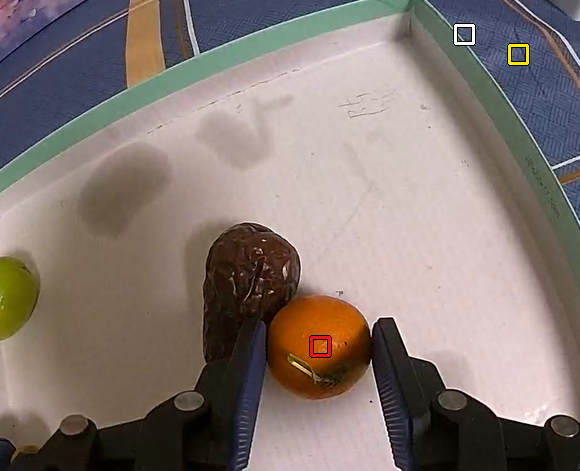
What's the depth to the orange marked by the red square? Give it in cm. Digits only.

11.0

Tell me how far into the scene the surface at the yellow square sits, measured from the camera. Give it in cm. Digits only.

16.4

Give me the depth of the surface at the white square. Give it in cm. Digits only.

17.4

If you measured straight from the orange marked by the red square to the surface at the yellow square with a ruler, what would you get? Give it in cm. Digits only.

18.2

